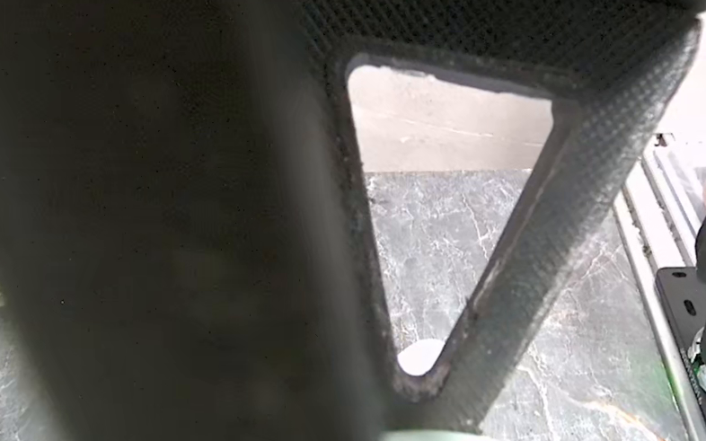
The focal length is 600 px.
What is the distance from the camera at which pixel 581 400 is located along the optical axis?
39.5 cm

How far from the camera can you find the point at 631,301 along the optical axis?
1.499ft

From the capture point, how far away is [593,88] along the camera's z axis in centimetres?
8.4

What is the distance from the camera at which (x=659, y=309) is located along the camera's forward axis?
0.45m

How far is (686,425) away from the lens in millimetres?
372

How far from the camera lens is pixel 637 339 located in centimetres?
42.7
